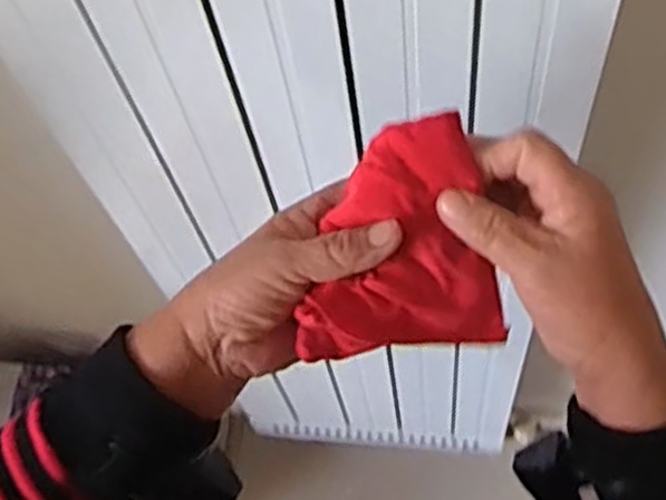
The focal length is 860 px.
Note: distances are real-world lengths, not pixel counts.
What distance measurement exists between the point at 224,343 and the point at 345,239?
8.4cm

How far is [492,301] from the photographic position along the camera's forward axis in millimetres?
455

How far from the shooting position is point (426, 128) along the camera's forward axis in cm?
42.6

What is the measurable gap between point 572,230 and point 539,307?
0.040 m

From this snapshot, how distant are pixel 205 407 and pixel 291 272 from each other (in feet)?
0.299

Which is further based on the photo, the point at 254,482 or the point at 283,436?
the point at 254,482

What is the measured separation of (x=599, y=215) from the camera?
0.405m

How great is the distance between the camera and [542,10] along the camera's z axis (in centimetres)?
48.3

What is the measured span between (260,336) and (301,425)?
38.38 inches

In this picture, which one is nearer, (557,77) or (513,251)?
(513,251)

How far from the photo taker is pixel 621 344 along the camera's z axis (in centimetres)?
39.9

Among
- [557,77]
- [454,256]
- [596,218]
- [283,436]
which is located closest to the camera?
[596,218]

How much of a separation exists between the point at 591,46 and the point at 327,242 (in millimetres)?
205

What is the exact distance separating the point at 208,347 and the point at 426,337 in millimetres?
114

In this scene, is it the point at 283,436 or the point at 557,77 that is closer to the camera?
the point at 557,77

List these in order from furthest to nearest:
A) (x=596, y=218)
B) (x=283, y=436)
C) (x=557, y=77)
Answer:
(x=283, y=436) → (x=557, y=77) → (x=596, y=218)

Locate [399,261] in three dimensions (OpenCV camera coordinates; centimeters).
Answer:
(3.4, 0.6, 44.3)

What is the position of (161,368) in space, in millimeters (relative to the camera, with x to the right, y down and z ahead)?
(-89, 61, 448)

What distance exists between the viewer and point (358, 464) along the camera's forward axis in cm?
150.5

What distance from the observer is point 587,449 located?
0.438 meters

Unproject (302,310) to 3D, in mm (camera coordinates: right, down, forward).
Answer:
(-15, 31, 443)

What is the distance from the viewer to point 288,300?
44.0 cm

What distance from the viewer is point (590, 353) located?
0.404m
